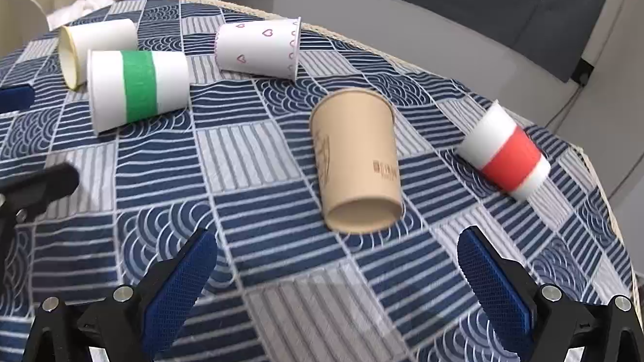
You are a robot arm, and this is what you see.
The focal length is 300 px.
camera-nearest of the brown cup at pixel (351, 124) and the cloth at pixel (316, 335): The cloth
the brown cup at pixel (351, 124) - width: 5.3 cm
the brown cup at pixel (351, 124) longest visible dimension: 10.3 cm
